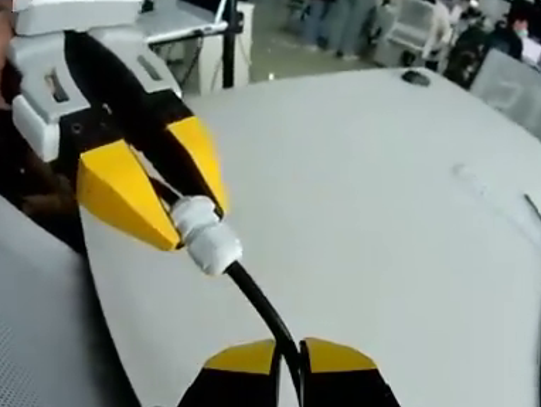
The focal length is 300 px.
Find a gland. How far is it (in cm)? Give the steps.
Location: (206, 237)
Edge pixels: (185, 247), (223, 220)
Size in pixels = √((223 - 185)² + (247 - 220)²) = 47 px
Actual size ≈ 1.8 cm
Distance = focal length × actual size / size in pixels = 300 × 1.8 / 47 = 11.5 cm
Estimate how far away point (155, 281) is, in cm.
28.8
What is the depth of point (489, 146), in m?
0.605
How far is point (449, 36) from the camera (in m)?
2.452
